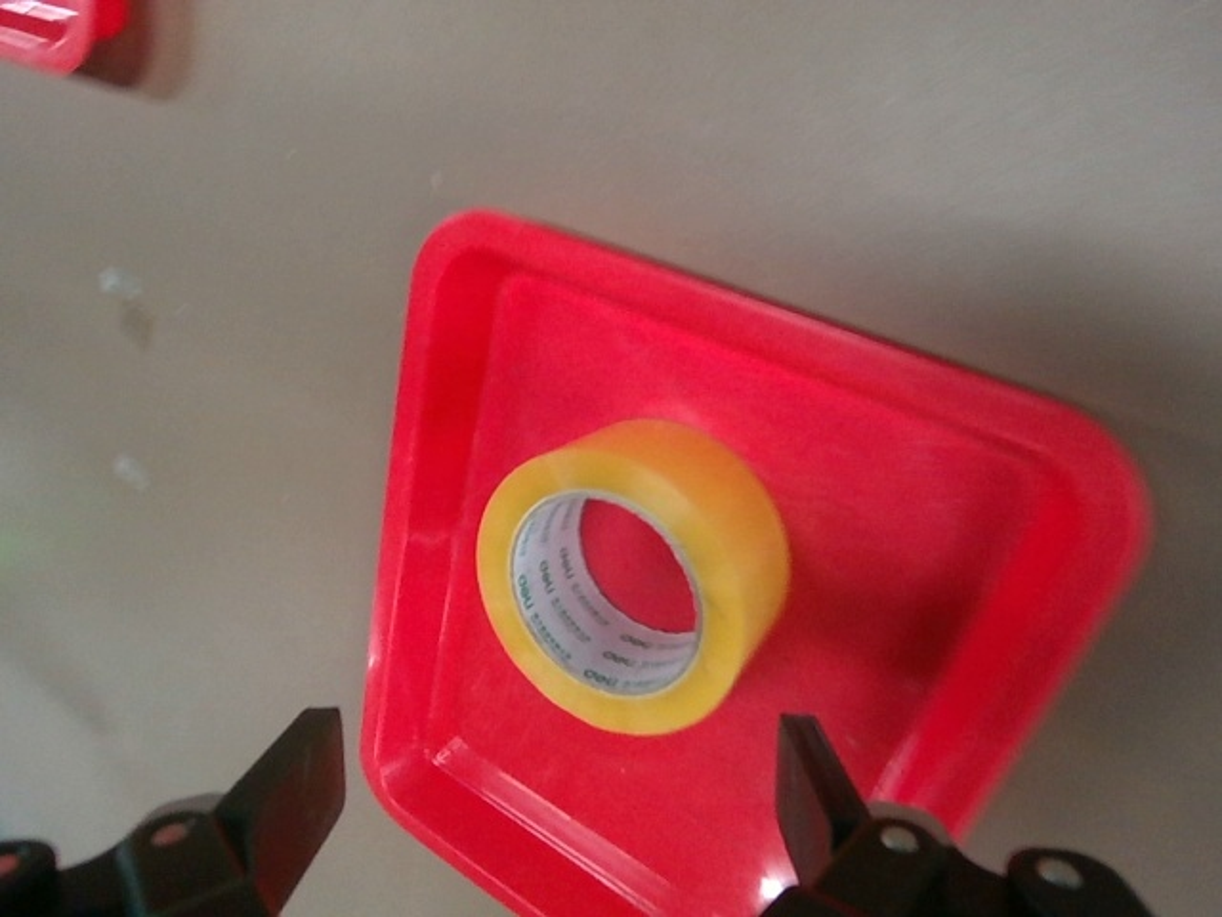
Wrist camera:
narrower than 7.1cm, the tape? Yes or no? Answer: no
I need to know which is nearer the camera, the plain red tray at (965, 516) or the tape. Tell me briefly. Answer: The plain red tray, I think.
